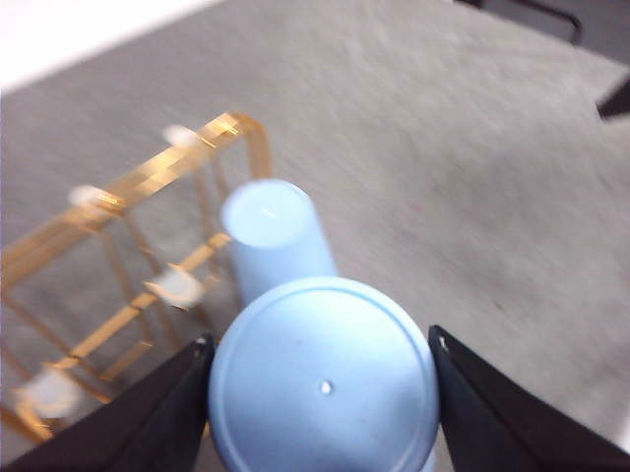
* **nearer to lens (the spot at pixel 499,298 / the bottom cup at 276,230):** The bottom cup at 276,230.
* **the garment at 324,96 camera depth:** No garment in this image.
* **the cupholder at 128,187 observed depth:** 25.6 cm.
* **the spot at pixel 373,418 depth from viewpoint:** 10.2 cm.
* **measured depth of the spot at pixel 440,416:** 10.9 cm.
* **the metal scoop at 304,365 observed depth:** No metal scoop in this image.
